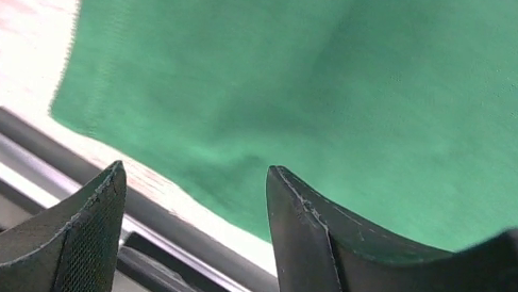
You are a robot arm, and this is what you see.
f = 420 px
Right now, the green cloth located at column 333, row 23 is 74 millimetres from the gripper tips.
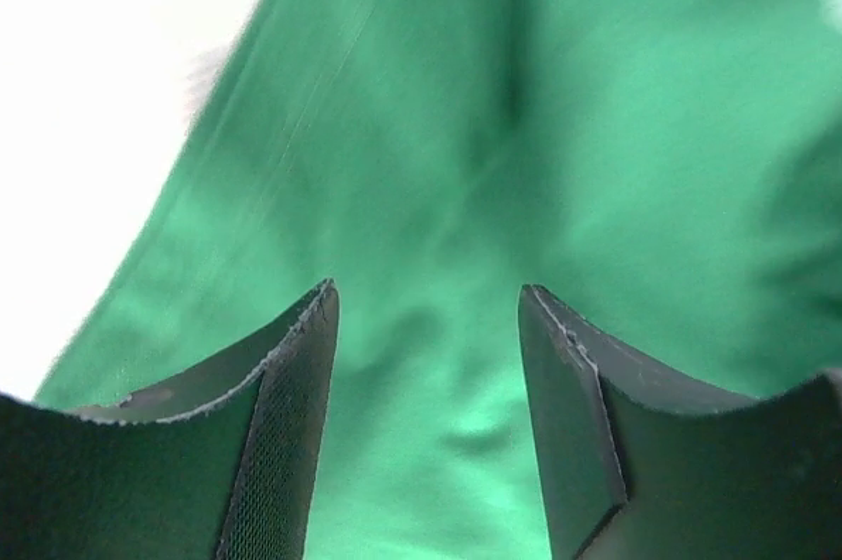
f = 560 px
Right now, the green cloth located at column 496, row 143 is 49 millimetres from the gripper tips.
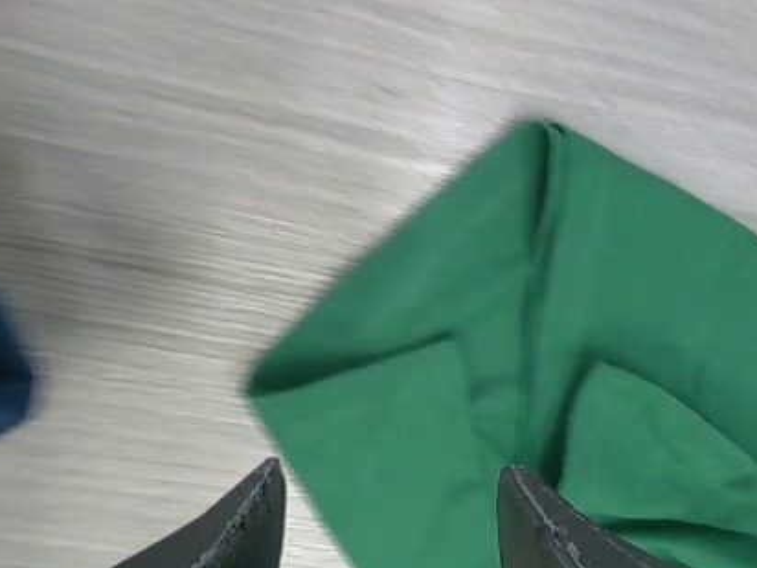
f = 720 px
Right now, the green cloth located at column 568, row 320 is 174 millimetres from the gripper tips.
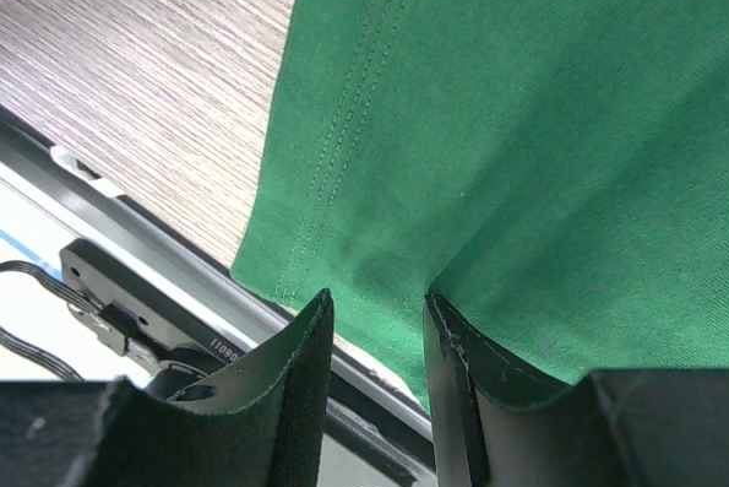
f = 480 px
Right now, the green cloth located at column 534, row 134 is 70 millimetres from the gripper tips.
